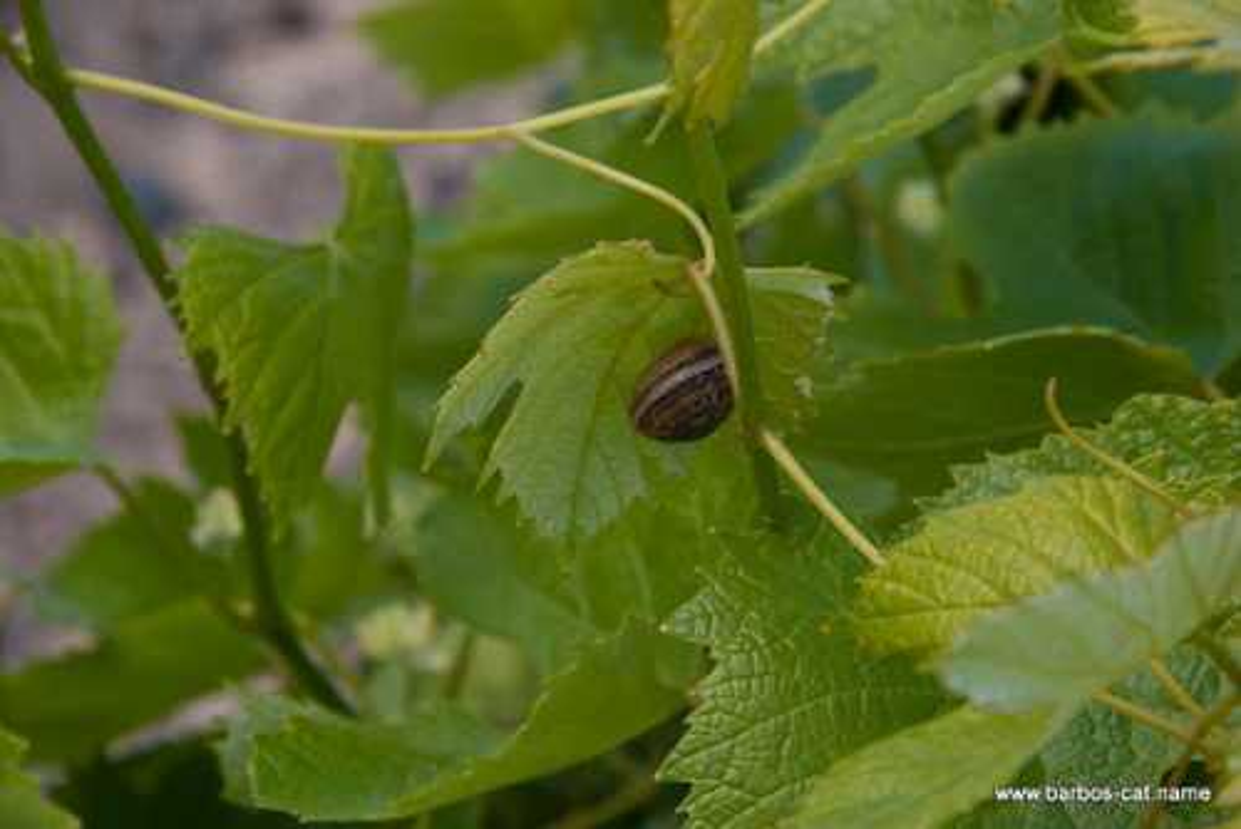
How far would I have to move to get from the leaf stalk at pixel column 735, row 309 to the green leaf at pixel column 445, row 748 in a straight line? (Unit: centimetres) They're about 18.1 centimetres apart.
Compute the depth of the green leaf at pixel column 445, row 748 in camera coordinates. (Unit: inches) Looks like 32.1 inches.
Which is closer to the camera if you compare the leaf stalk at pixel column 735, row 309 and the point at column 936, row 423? The leaf stalk at pixel column 735, row 309 is the nearer one.
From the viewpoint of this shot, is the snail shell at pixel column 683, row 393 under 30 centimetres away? No
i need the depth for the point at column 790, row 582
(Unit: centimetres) 69.4 centimetres, roughly.
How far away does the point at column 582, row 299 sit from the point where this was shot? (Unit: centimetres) 69.6 centimetres or so.
